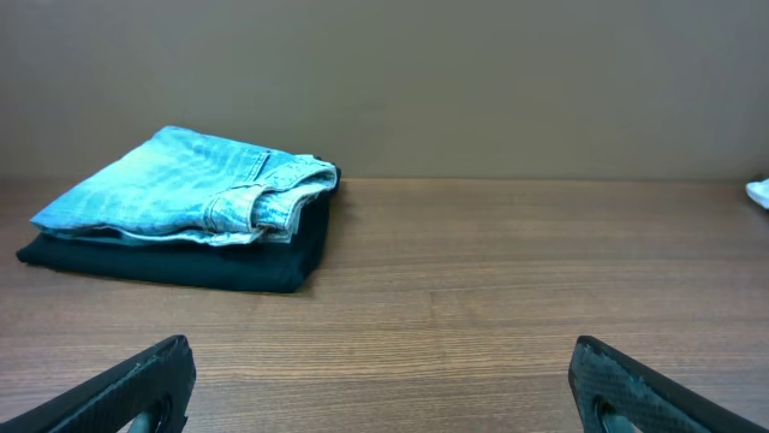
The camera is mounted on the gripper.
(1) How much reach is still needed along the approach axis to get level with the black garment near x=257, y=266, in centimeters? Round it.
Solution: Roughly 25cm.
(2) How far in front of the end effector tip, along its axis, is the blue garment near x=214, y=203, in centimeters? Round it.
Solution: Roughly 26cm.
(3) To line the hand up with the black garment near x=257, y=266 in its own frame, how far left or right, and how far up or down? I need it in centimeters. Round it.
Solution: Left: 12cm, then down: 14cm.
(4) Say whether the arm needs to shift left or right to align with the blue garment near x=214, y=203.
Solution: Left.
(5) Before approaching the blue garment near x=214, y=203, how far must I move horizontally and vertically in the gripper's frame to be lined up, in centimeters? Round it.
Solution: Left: 16cm, then down: 8cm.
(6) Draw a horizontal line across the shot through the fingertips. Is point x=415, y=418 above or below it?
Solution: Below.
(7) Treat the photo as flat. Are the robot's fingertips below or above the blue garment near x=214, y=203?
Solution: Below.
